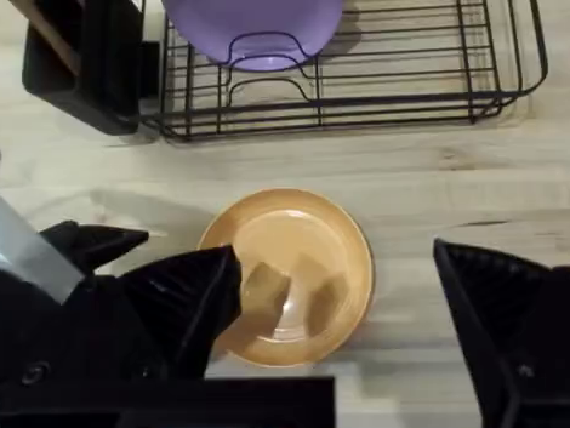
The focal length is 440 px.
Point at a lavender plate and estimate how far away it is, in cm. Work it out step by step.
Pixel: (252, 24)
Opposite edges: (182, 36), (331, 36)
Size in the image = 331 - 182 = 149 px
Real size ≈ 15.5 cm
Depth = focal length * real size / size in the image = 440 * 15.5 / 149 = 45.8 cm
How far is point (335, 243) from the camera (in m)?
0.46
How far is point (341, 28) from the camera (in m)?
0.52
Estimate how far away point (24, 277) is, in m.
0.22
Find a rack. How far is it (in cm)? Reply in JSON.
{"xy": [335, 73], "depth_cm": 50.4}
